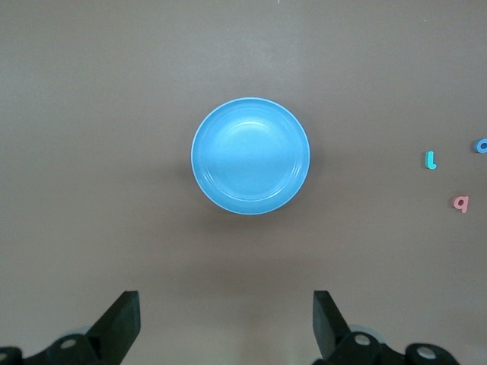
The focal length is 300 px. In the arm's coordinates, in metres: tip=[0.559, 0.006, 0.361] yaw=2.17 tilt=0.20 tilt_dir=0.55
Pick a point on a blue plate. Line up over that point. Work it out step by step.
Blue plate: at (250, 155)
Where the gripper would land: (241, 162)
Gap right in the image ≈ 0.016 m
Gap up in the image ≈ 0.012 m
Image right, in the arm's axes = (cos(yaw), sin(yaw)) = (cos(2.17), sin(2.17)) = (-0.564, 0.826)
Image up, in the arm's axes = (-sin(yaw), cos(yaw)) = (-0.826, -0.564)
Move = gap right * image right + gap up * image up = 0.016 * (-0.564, 0.826) + 0.012 * (-0.826, -0.564) = (-0.019, 0.006) m
Target = tip + move = (0.559, 0.006) + (-0.019, 0.006) = (0.540, 0.012) m
Distance to move = sqrt((-0.019)^2 + 0.006^2) = 0.01992 m
Lined up before moving (within 0.02 m)? 0.01992 < 0.02, so yes
